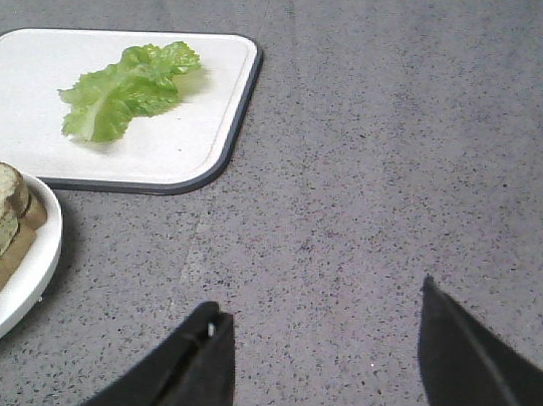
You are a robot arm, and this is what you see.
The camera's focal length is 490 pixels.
[request] Suppose the picture is rotated 270 degrees clockwise. Is the lettuce then in the top or bottom half?
A. bottom
B. top
[reply] A.
[request] Would the right arm have the shorter reach to the lettuce, if arms stood at the photo's left and right edges?
A. yes
B. no
[reply] B.
